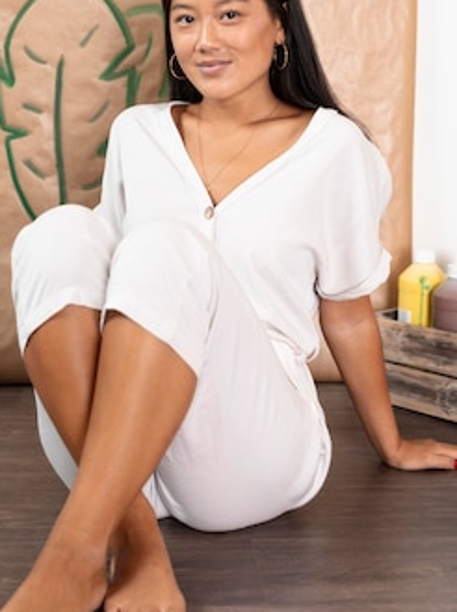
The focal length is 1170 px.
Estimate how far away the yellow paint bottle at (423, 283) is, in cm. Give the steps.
Endpoints: (429, 250), (407, 324)
True size ≈ 14.3 cm
Size in pixels = √((429 − 407)² + (324 − 250)²) = 77 px
Distance = focal length × true size ÷ size in pixels = 1170 × 14.3 ÷ 77 = 217.3 cm
